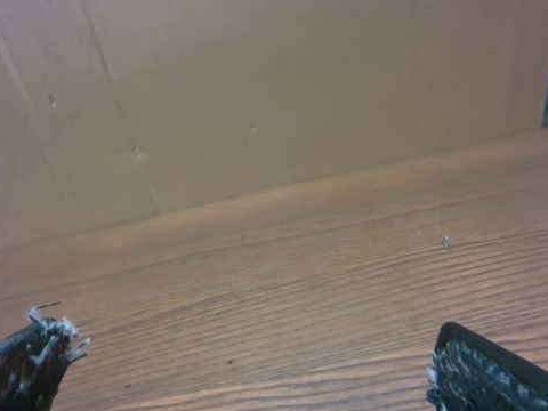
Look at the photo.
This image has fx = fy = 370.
depth to the spot at (401, 304) (centimetres): 34.4
the spot at (400, 379) depth value (centimetres): 27.9
depth to the spot at (410, 182) (centimetres): 55.5
Distance (the spot at (401, 304), the spot at (394, 178)) (centimetres): 27.3
viewer distance to the spot at (394, 178) (centimetres): 57.4
sensor-to-spot at (443, 254) distance (centimetres): 39.4
the spot at (176, 264) depth (centimetres): 48.5
the spot at (394, 120) distance from viewpoint (centimetres): 60.9
